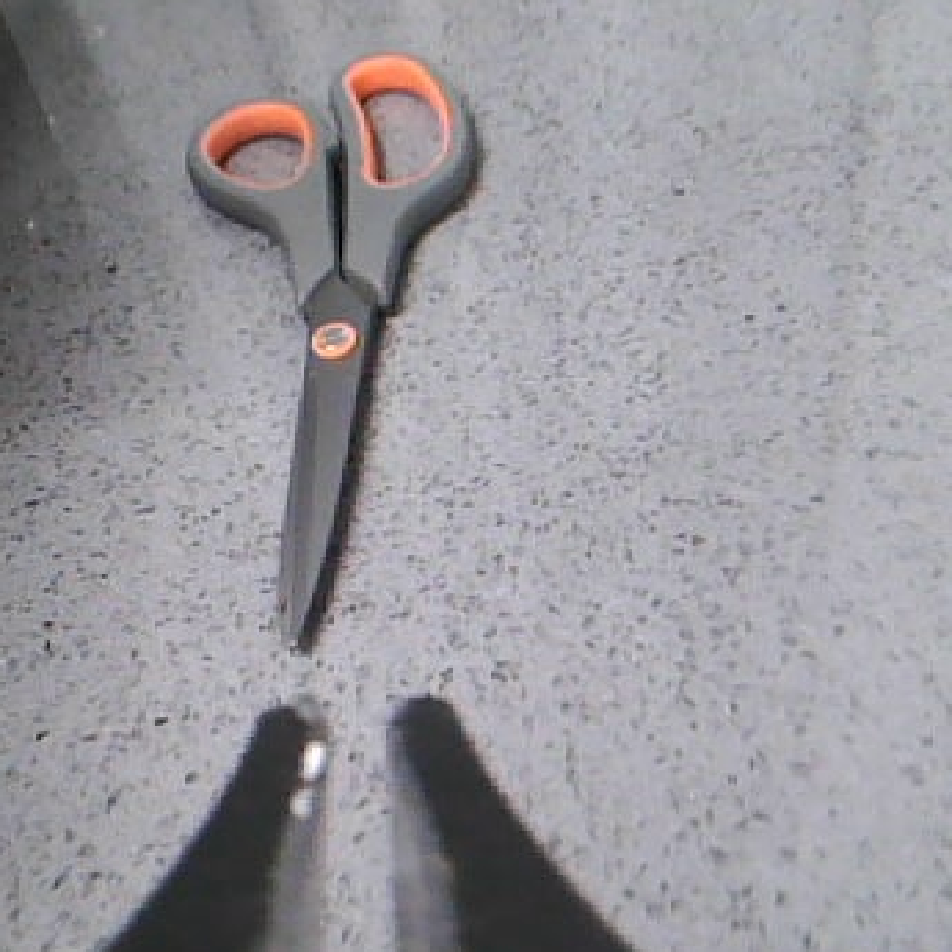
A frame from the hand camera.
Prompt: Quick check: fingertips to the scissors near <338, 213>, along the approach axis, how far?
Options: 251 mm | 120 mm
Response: 251 mm

